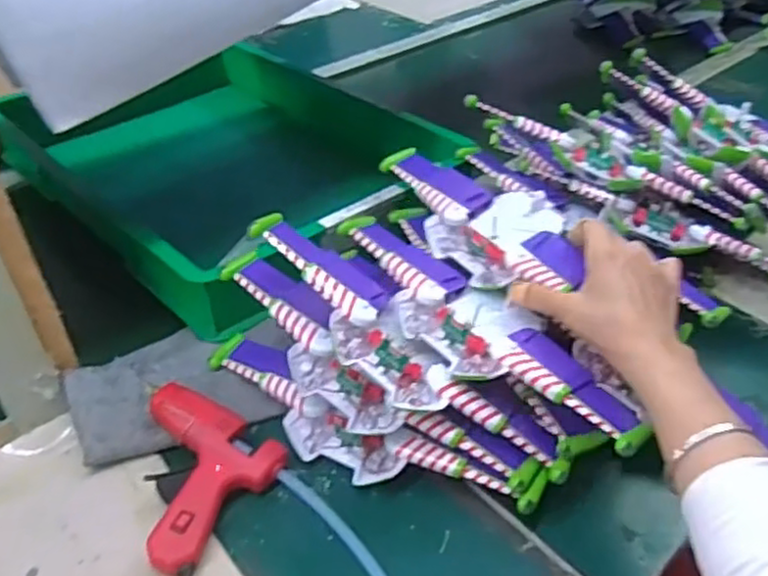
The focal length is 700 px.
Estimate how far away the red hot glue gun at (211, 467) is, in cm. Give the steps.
Endpoints: (176, 382), (176, 575)
Actual span ≈ 14.2 cm
Span in the image = 575 - 382 = 193 px
Distance from the camera = focal length * actual span / span in the image = 700 * 14.2 / 193 = 51.5 cm
